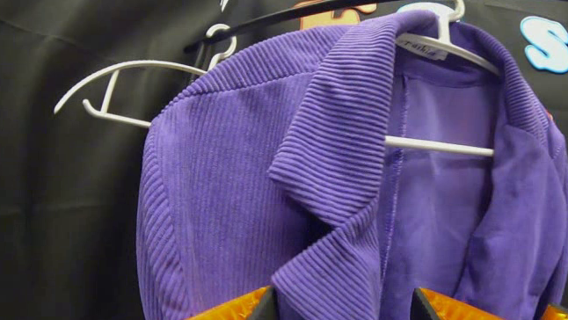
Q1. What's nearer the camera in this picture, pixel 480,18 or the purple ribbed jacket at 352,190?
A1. The purple ribbed jacket at 352,190 is in front.

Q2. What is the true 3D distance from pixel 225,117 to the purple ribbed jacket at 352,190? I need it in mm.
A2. Straight line: 82 mm.

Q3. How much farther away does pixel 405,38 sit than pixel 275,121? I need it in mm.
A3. Close to 32 mm.

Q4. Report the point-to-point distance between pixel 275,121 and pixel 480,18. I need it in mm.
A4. The distance is about 867 mm.

